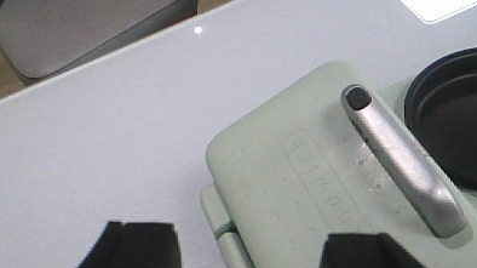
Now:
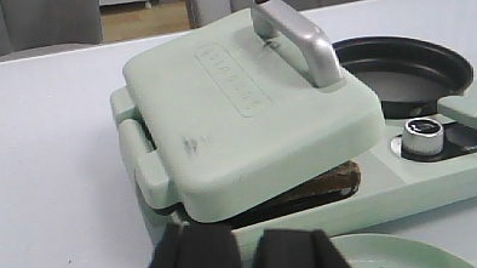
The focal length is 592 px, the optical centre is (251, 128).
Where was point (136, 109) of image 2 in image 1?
[232, 223]
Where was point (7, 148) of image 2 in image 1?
[98, 217]
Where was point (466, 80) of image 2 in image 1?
out of view
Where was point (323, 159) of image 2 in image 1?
out of view
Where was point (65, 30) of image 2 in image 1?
out of view
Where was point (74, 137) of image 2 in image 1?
[160, 194]
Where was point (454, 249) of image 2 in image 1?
out of view
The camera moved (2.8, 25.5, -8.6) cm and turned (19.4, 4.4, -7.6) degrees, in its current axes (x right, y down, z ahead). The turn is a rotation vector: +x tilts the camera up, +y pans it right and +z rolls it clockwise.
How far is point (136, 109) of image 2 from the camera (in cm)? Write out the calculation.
Same point in image 1: (232, 223)
Lens distortion: small
Without the rotation = (232, 223) rotated by (-19.4, -4.4, 7.6) degrees = (152, 443)
Parallax in y = 443 - 109 = 334 px
Pixels from centre = 443 - 128 = 315 px
Depth = (focal length * move down - pixels from centre * move ahead) / parallax = (592 * 25.5 - 315 * (-8.6)) / 334 = (15096 - (-2709)) / 334 = 17805 / 334 = 53.3 cm
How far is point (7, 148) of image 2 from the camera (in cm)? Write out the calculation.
Same point in image 1: (98, 217)
Lens distortion: small
Without the rotation = (98, 217) rotated by (-19.4, -4.4, 7.6) degrees = (1, 418)
Parallax in y = 418 - 148 = 270 px
Pixels from centre = 418 - 128 = 290 px
Depth = (focal length * move down - pixels from centre * move ahead) / parallax = (592 * 25.5 - 290 * (-8.6)) / 270 = (15096 - (-2494)) / 270 = 17590 / 270 = 65.1 cm
